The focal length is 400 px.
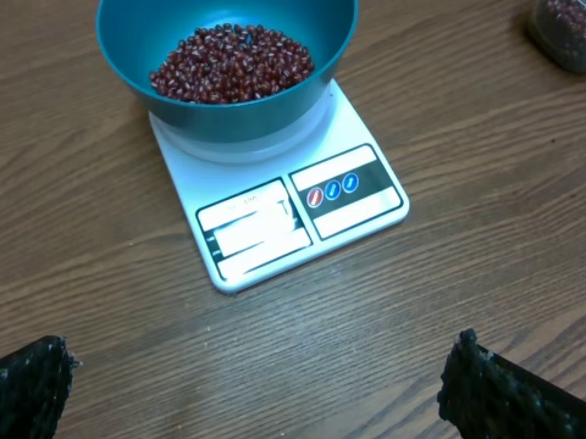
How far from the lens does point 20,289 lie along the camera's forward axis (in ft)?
0.896

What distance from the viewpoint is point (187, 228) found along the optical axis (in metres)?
0.297

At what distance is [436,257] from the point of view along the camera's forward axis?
0.292m

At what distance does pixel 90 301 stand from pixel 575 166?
384 millimetres

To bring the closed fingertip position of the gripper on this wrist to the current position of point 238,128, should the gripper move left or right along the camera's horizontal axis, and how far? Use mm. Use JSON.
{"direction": "left", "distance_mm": 26}

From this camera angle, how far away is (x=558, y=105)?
354mm

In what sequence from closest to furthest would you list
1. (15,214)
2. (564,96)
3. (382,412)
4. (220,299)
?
(382,412) < (220,299) < (15,214) < (564,96)

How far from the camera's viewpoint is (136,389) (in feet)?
0.816

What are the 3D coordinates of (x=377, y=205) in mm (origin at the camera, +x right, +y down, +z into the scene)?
(60, -10, 290)

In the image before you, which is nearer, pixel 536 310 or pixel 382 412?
pixel 382 412

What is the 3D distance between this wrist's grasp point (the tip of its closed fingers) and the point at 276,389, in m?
0.174

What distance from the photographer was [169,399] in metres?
0.248

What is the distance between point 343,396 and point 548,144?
0.857 ft

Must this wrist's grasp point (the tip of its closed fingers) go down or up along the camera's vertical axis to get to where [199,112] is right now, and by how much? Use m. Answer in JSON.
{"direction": "up", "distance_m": 0.094}

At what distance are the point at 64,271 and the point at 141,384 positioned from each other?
10.3 cm

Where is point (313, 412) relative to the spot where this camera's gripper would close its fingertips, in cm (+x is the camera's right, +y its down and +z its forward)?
(2.0, 8.7, 15.3)

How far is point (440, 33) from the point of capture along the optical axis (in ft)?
1.274

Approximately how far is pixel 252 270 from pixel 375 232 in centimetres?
9.6

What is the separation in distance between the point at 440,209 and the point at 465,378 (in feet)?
0.769

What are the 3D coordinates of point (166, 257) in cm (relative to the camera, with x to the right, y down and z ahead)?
(-9.3, 2.8, 28.7)

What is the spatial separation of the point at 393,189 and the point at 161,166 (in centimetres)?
18.4

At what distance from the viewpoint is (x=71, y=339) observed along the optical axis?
0.854 ft

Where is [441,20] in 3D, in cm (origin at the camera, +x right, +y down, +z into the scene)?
(14.4, -19.5, 39.6)

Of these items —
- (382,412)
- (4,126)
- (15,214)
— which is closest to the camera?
(382,412)

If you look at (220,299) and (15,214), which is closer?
(220,299)

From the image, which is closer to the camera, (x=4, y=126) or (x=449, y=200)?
(x=449, y=200)

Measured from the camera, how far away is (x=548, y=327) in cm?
27.4
